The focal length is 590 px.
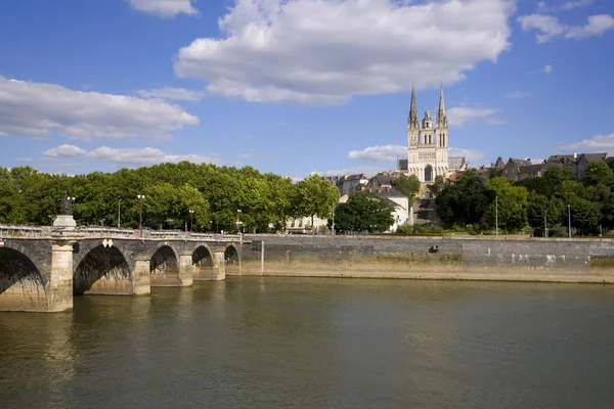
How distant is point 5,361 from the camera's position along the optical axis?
2542cm

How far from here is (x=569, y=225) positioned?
252 ft

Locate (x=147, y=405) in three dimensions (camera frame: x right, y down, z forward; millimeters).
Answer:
(-5600, 7076, 20766)

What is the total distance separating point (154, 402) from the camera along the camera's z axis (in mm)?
21094

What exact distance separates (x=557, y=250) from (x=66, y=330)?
4954 centimetres

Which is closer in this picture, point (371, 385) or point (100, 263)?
point (371, 385)

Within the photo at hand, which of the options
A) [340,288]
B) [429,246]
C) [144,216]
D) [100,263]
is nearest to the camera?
[100,263]

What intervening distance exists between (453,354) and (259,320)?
12.8 metres

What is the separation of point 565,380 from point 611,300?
2619 centimetres

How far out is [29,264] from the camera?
32844 millimetres

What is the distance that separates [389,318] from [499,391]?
14833 millimetres

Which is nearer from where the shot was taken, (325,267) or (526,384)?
(526,384)

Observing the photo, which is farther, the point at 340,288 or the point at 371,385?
the point at 340,288

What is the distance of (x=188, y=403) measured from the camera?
2108cm

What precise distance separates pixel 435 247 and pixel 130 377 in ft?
149

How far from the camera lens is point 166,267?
51.7 meters

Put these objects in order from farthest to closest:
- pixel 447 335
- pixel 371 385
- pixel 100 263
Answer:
pixel 100 263 > pixel 447 335 > pixel 371 385

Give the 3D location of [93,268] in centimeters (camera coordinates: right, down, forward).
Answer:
(-1588, 476, 4391)

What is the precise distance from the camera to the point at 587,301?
46.4 meters

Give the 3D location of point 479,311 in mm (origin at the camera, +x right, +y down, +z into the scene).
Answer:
(12136, 7527, 41531)

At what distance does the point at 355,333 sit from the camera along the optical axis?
109 feet

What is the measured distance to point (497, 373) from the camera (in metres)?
25.4

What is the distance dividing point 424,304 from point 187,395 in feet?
86.0
